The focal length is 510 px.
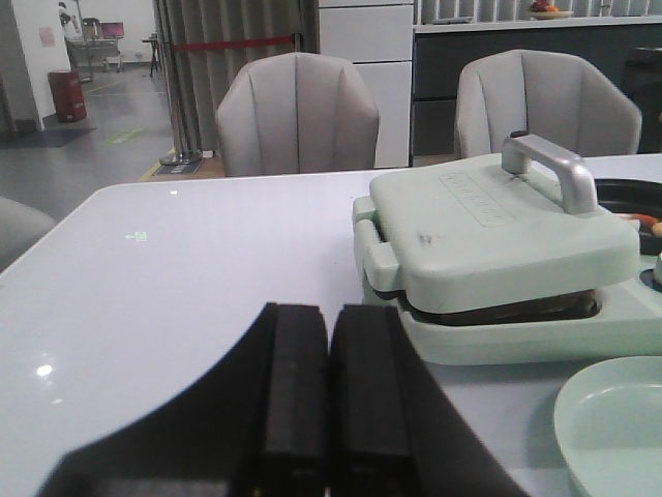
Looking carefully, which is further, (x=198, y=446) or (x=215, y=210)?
(x=215, y=210)

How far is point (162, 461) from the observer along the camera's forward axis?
62 millimetres

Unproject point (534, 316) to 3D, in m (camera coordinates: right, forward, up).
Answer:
(0.145, 0.365, -0.065)

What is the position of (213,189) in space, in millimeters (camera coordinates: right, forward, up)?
(-203, 872, 61)

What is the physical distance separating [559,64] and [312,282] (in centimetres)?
115.8

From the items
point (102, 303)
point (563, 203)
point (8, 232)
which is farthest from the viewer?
point (8, 232)

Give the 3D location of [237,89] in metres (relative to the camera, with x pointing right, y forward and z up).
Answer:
(-0.287, 1.545, 0.413)

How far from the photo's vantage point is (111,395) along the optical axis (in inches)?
15.71

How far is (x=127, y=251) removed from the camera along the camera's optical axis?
650mm

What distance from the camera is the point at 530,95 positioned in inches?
55.30

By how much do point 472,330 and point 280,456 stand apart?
30.7cm

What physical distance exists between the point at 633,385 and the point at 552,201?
0.484ft

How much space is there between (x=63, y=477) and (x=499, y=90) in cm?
145.6

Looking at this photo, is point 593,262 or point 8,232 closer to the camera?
point 593,262

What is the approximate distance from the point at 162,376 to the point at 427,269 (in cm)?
23.4

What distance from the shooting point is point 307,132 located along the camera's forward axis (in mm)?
1637

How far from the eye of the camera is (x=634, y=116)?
1.300 m

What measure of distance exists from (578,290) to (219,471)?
34.3 cm

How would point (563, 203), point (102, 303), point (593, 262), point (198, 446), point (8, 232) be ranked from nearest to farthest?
point (198, 446) → point (593, 262) → point (563, 203) → point (102, 303) → point (8, 232)

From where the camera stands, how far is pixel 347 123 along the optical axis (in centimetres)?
156.8

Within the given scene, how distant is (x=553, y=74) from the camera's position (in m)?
1.387

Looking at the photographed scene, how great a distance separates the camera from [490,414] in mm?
361

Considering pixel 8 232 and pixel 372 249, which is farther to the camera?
pixel 8 232
